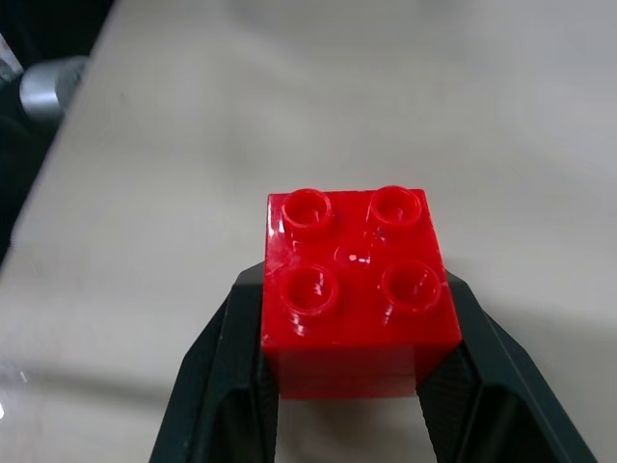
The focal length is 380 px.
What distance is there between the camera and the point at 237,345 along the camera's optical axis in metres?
0.064

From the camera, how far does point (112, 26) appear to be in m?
0.165

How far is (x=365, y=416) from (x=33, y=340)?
87 millimetres

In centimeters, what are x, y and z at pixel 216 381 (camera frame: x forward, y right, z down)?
(5.9, -1.4, 2.3)

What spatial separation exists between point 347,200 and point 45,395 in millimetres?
87

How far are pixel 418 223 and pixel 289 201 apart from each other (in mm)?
25

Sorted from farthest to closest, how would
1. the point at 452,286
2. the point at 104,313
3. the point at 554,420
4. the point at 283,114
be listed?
the point at 283,114 > the point at 104,313 > the point at 452,286 > the point at 554,420

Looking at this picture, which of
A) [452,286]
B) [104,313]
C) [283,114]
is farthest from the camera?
[283,114]

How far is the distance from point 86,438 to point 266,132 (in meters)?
0.100

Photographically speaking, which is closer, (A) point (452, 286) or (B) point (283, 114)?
(A) point (452, 286)

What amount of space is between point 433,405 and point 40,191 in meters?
0.131

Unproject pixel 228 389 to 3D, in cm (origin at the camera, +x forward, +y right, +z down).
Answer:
(5.7, -1.2, 2.4)

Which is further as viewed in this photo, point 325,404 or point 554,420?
point 325,404

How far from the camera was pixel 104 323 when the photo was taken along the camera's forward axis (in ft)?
0.331

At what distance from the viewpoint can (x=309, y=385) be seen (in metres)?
0.075

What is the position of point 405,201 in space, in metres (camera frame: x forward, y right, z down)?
(0.075, 0.020, -0.006)

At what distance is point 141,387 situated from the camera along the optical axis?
0.303ft

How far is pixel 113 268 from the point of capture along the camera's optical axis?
0.109m

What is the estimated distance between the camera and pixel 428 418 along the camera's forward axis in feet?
0.243

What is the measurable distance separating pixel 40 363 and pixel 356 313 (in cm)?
8.5

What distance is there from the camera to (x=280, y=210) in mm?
77

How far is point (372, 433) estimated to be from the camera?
0.078 m
